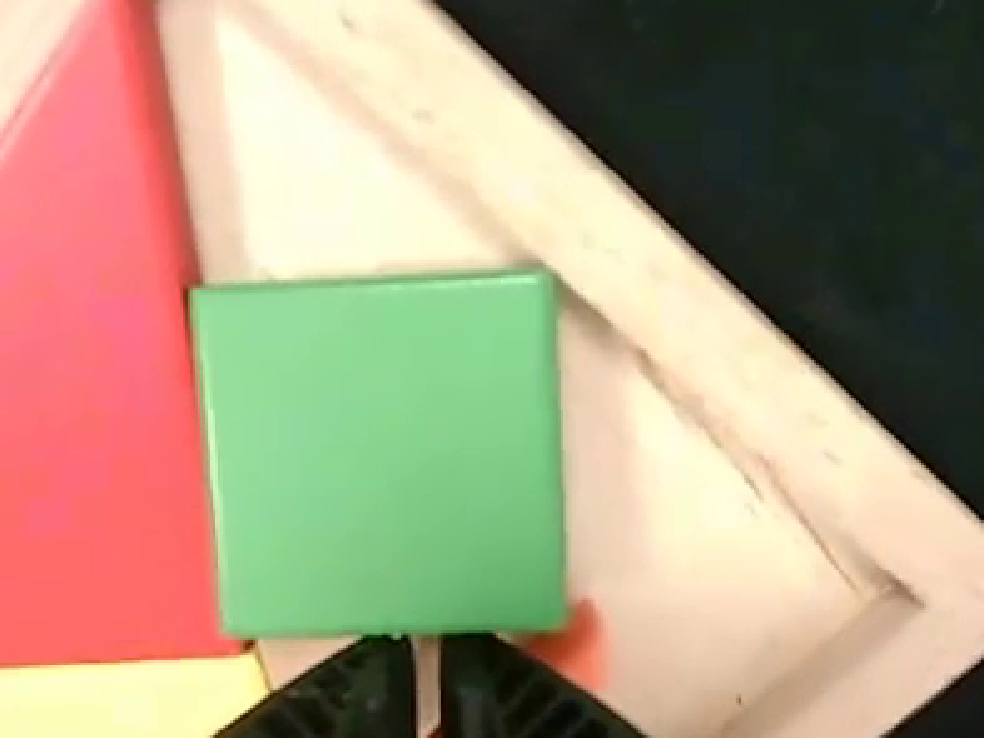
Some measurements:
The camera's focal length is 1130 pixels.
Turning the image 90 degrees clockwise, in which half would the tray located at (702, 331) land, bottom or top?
bottom
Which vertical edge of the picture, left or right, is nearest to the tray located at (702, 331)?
right
